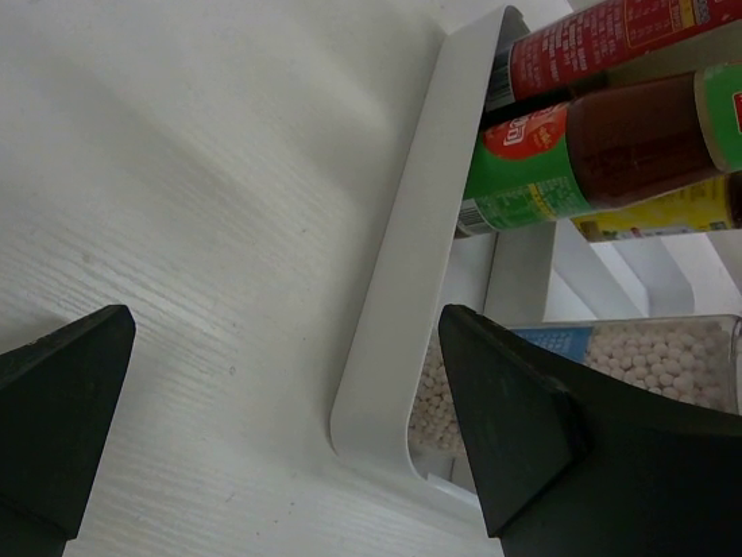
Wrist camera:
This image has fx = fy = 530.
1. Distance from the jaw tips to the blue label at (569, 341) along the approach axis?
Counting only the direction the gripper points, the blue label at (569, 341) is ahead of the jaw tips by 0.013 metres.
2. lateral delta fingertips to the blue label at (569, 341)
The lateral shift required before the jaws line up with the blue label at (569, 341) is 0.100 metres right.
